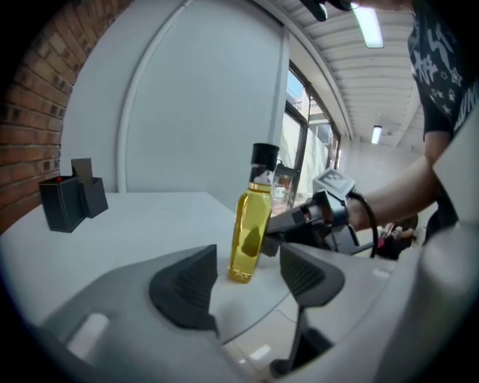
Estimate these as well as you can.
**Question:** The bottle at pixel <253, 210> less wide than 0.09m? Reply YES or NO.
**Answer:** YES.

